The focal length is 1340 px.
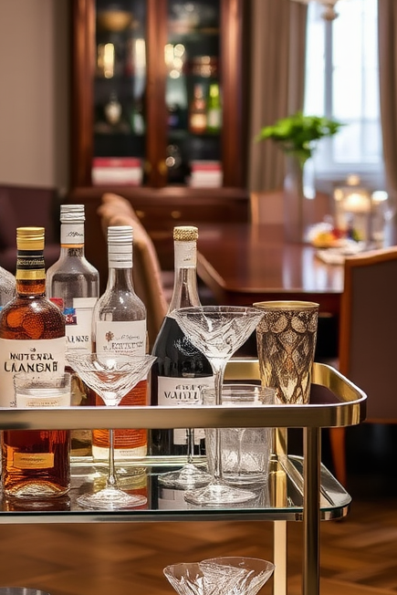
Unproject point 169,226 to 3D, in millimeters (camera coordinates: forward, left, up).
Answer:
(7603, 167, 403)

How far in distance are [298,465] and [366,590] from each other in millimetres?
1675

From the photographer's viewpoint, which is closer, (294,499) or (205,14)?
(294,499)

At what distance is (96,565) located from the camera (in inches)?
149

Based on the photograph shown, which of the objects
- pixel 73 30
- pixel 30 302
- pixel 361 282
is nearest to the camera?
pixel 30 302

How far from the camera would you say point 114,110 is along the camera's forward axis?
7.60 m

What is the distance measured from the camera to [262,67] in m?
7.97

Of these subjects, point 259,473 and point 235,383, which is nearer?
point 259,473

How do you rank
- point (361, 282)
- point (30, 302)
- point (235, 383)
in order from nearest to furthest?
1. point (30, 302)
2. point (235, 383)
3. point (361, 282)

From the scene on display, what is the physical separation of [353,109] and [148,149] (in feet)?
4.54

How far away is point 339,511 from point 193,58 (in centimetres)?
610

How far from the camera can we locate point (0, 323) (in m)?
1.79

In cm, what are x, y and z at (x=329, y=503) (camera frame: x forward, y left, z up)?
(181, -18, -28)

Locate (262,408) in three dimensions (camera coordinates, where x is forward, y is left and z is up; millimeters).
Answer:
(1726, -82, -143)

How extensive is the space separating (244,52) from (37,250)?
20.0 ft

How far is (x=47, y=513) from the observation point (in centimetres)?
174

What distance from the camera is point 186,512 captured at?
178 centimetres

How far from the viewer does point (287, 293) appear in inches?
168

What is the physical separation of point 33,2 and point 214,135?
1.36 meters

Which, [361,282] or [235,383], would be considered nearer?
[235,383]

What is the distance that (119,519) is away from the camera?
1.78 meters

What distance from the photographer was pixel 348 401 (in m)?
1.81

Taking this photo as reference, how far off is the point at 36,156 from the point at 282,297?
3.96m
